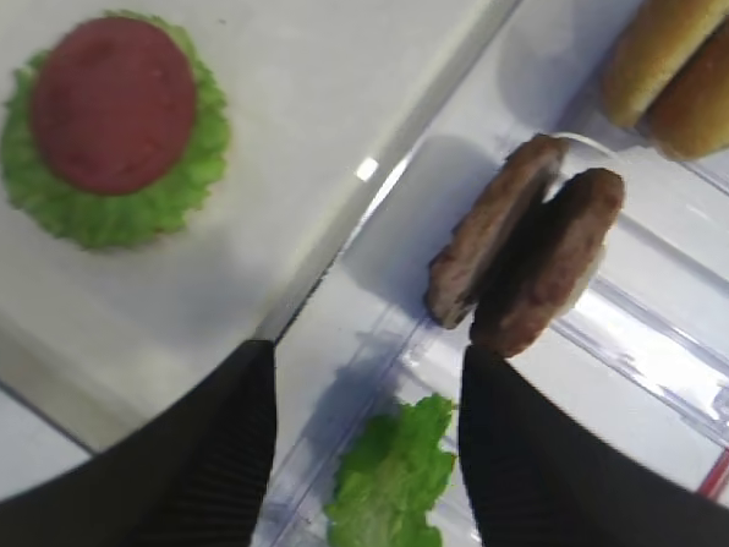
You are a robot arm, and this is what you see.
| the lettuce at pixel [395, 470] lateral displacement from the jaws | right 0.9 cm |
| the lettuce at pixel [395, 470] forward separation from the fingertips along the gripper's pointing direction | 9.4 cm |
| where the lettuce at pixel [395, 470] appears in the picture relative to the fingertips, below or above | below |
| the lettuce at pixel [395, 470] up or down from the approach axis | down |
